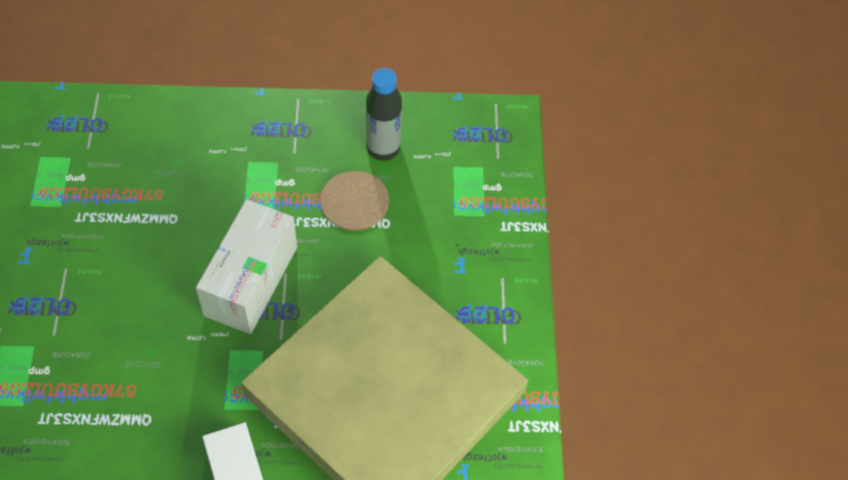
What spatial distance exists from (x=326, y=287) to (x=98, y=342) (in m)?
0.283

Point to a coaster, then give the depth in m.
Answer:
(354, 200), 1.466 m

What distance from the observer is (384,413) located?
1.281 metres

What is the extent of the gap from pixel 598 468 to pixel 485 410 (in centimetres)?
96.3

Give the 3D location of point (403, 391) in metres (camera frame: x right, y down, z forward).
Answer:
(-0.024, 0.175, 1.295)

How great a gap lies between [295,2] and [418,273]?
149.1 cm

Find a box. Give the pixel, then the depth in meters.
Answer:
[247,266], 1.329 meters

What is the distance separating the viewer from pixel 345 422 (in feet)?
4.179

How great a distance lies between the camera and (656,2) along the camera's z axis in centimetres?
278.7

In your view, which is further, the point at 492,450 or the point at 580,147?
the point at 580,147

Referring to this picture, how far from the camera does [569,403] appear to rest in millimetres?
2244

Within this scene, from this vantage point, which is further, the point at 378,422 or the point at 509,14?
the point at 509,14

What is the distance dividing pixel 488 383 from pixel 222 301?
1.068 ft

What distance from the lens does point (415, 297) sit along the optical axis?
135.7 centimetres

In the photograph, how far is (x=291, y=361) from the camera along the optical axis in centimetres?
130.9

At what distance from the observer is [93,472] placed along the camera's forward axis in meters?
1.275

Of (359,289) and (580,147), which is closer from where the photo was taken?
(359,289)

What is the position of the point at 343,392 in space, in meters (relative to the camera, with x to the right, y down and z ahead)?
(-0.093, 0.175, 1.292)

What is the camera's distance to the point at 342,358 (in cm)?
131.3
